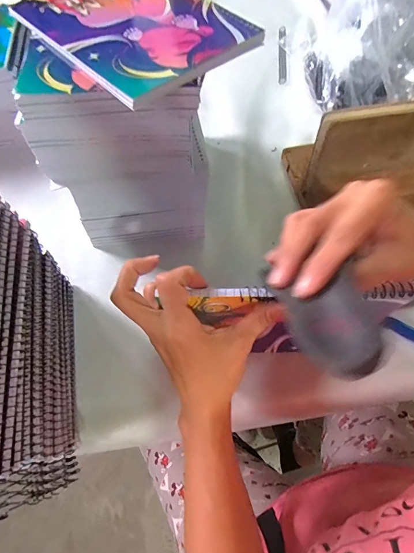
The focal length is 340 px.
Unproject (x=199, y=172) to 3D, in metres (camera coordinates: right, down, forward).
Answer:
(-0.008, -0.108, 0.364)

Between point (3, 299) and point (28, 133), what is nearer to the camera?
point (3, 299)

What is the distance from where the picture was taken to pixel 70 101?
0.923 feet

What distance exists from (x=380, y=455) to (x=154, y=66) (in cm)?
52.3

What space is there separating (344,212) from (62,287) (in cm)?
30.0

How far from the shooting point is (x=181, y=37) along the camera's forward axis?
305 millimetres

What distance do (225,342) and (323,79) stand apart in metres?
0.474

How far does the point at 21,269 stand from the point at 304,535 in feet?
1.252

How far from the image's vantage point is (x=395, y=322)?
0.378 m

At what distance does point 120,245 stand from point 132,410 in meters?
0.201

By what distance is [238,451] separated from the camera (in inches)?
19.88

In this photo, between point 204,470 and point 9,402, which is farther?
point 204,470

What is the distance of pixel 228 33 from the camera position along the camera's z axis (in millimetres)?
309

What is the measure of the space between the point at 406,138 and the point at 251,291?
291mm

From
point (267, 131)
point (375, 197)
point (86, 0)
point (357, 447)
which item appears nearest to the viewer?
point (375, 197)

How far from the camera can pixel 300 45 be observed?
0.619 m

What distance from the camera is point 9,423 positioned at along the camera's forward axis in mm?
213

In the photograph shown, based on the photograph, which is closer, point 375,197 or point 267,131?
point 375,197

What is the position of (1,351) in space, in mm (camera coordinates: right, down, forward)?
(-135, 49, 220)

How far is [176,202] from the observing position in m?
0.396

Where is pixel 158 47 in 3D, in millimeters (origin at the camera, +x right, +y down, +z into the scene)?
(-41, -192, 297)

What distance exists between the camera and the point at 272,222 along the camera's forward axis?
0.490 meters

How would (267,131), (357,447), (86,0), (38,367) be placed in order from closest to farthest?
(38,367) < (86,0) < (357,447) < (267,131)
